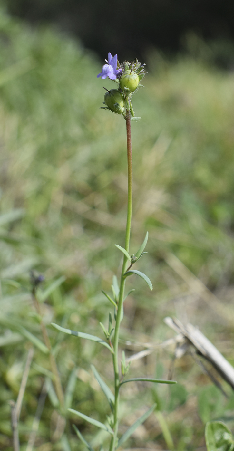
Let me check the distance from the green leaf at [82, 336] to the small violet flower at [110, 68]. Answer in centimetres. 6.6
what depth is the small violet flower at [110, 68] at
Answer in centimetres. 9.9
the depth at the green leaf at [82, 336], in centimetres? 11.2
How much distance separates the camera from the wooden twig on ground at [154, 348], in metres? 0.143
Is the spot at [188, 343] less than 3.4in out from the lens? No
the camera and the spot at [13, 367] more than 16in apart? No
